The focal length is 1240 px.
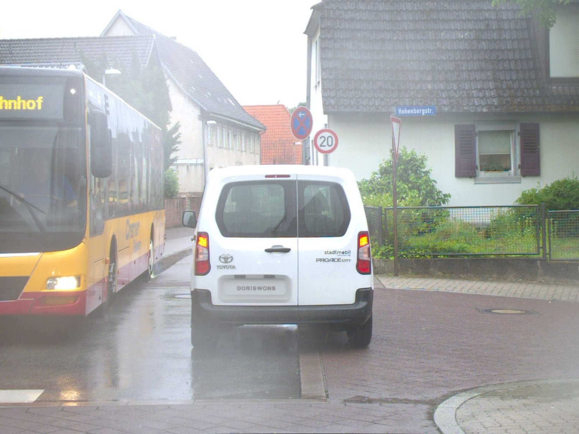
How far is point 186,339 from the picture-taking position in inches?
458

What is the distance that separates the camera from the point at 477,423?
8619mm

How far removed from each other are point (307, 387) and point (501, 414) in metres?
2.40

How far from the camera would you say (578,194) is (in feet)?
88.1

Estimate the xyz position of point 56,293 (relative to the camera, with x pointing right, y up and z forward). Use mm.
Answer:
(-2325, -758, 12395)

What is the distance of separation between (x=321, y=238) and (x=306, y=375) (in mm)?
1287

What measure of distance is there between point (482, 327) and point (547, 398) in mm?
4295

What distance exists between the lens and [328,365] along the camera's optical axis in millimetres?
11333

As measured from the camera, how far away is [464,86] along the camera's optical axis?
3016 cm

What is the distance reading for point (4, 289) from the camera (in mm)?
12377

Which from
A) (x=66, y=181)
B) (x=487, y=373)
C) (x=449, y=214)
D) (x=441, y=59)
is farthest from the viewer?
(x=441, y=59)

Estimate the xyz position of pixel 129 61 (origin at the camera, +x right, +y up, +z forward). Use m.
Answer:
(-7.24, 6.99, 56.05)

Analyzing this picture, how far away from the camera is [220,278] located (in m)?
11.6

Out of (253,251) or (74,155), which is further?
(74,155)

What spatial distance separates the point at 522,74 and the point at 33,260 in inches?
796

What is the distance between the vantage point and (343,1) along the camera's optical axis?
31761mm

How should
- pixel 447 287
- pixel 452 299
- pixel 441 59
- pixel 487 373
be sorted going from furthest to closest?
pixel 441 59, pixel 447 287, pixel 452 299, pixel 487 373

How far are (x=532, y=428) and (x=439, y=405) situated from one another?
1.20m

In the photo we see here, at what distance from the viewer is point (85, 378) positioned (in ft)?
40.8

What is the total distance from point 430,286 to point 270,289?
24.3 ft

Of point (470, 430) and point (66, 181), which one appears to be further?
point (66, 181)

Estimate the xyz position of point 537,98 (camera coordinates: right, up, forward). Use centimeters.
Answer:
(596, 284, 2972)

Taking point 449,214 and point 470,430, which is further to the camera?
point 449,214
